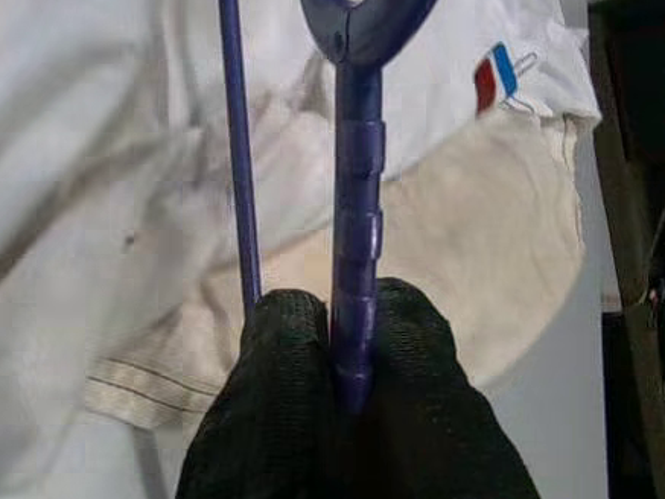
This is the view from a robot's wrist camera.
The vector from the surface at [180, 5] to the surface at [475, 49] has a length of 20.7 cm.
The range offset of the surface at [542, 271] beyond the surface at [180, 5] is 20.1 cm.
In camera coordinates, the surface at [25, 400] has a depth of 12.9 cm.
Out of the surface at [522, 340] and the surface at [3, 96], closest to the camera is the surface at [3, 96].
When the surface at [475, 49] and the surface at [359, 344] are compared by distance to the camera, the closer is the surface at [359, 344].
